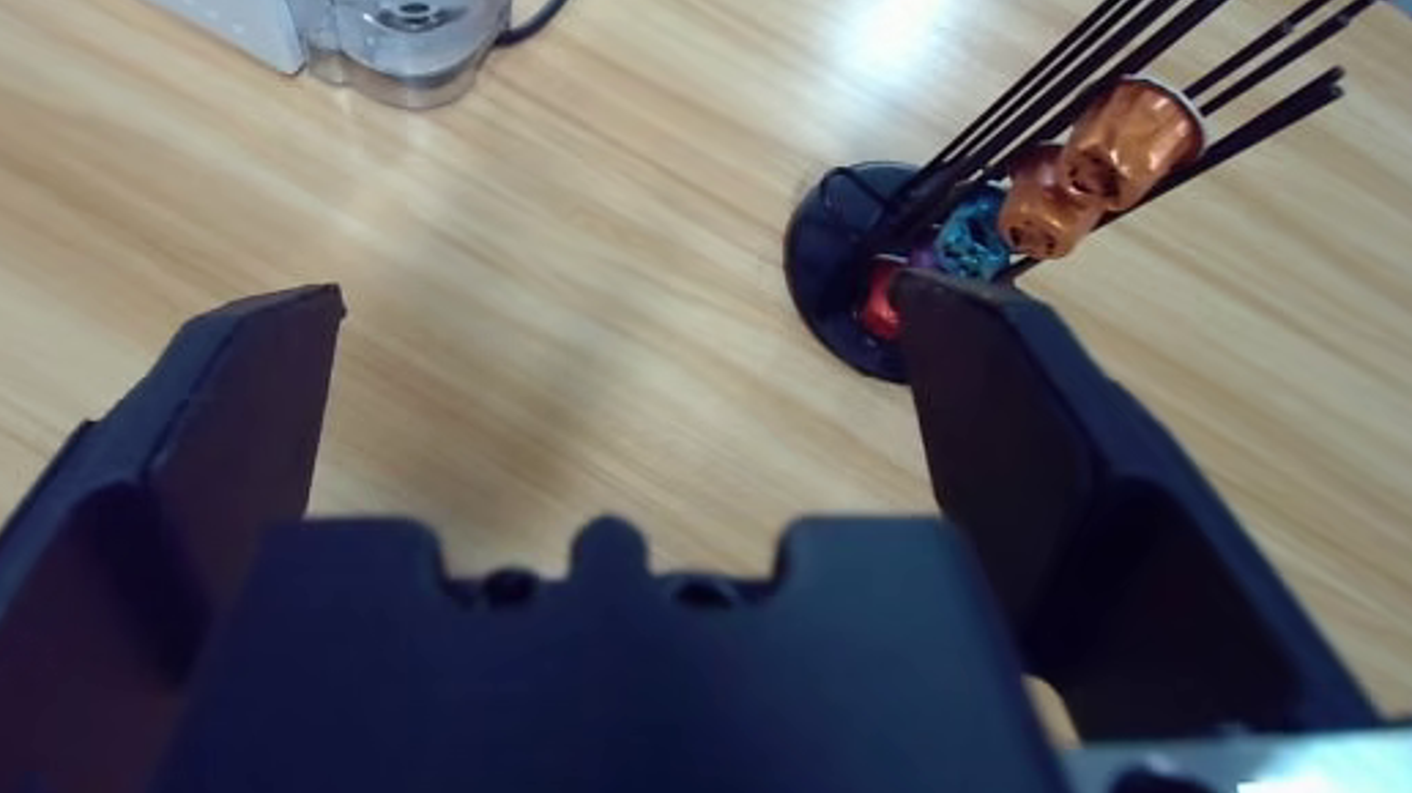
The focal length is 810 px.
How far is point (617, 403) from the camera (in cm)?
34.6
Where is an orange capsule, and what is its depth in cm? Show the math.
Location: (1139, 132)
Edges: (1093, 108), (1162, 177)
Apparent size = √((1162 - 1093)² + (177 - 108)²) = 98 px
Actual size ≈ 2.7 cm
Depth = focal length · actual size / apparent size = 810 · 2.7 / 98 = 22.3 cm
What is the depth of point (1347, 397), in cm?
41.3
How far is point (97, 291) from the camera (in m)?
0.321
